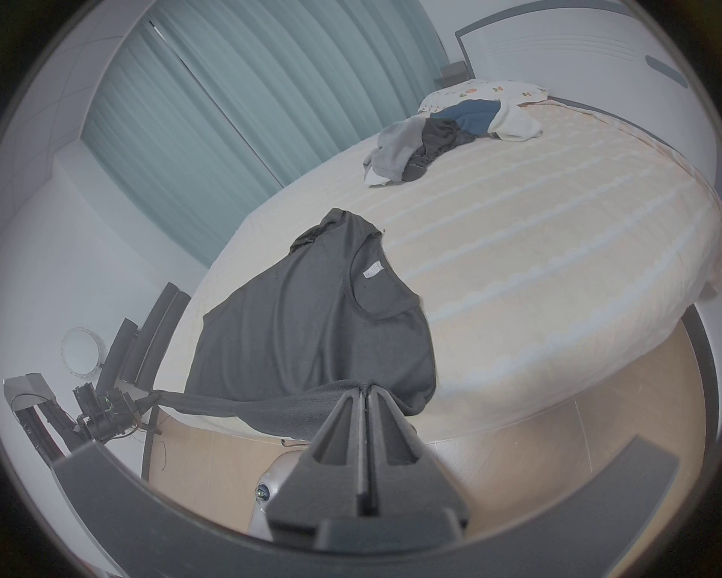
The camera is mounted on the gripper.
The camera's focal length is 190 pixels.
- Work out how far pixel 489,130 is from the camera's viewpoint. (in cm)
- 36.4 cm
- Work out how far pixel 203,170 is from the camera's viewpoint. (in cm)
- 130.0 cm
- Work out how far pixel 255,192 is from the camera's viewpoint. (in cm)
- 155.0 cm
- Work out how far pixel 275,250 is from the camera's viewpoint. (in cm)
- 56.0 cm
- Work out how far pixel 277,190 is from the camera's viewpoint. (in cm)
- 156.2 cm
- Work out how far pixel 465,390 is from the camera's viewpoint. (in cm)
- 15.6 cm
